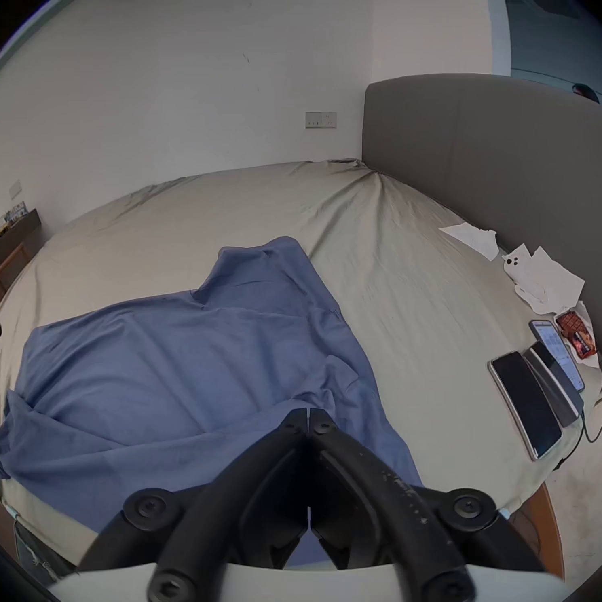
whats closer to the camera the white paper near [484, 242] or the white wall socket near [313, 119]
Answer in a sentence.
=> The white paper is nearer.
